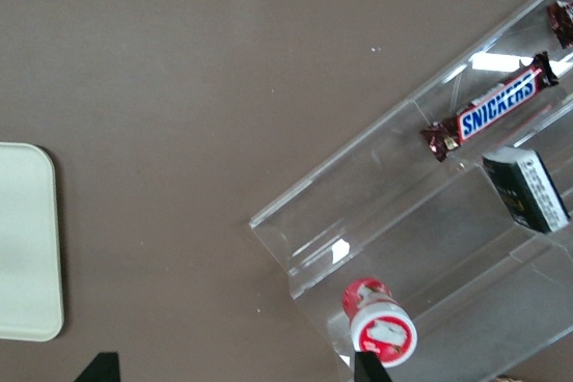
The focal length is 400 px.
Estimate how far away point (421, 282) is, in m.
0.505
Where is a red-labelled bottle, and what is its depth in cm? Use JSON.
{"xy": [377, 322], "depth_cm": 33.9}
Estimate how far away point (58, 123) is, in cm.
48.9
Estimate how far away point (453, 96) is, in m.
0.457
